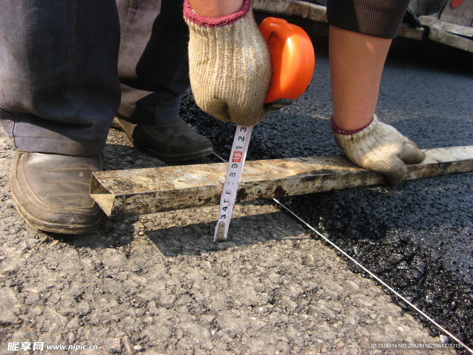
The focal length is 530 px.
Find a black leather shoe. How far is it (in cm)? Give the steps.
Position in the image: (165, 139)
Edges: (112, 125), (213, 151)
Size in the image = √((213 - 112)² + (151 - 125)²) = 104 px
Real size ≈ 14.8 cm
Depth = focal length · real size / size in the image = 530 · 14.8 / 104 = 75.4 cm
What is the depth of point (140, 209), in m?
0.564
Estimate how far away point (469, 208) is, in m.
0.721
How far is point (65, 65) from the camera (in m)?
0.586
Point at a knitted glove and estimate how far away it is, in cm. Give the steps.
Position in the image: (379, 149)
Edges: (332, 131), (417, 162)
Size in the image = √((417 - 332)² + (162 - 131)²) = 90 px
Real size ≈ 12.0 cm
Depth = focal length · real size / size in the image = 530 · 12.0 / 90 = 70.7 cm
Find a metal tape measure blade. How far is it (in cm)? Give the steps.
Position in the image: (233, 180)
Edges: (218, 241), (244, 127)
Size in the image = √((244 - 218)² + (241 - 127)²) = 117 px
Real size ≈ 13.3 cm
Depth = focal length · real size / size in the image = 530 · 13.3 / 117 = 60.2 cm
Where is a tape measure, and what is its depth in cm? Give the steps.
Position in the image: (277, 97)
Edges: (213, 241), (298, 27)
Size in the image = √((298 - 213)² + (241 - 27)²) = 230 px
Real size ≈ 23.9 cm
Depth = focal length · real size / size in the image = 530 · 23.9 / 230 = 55.1 cm
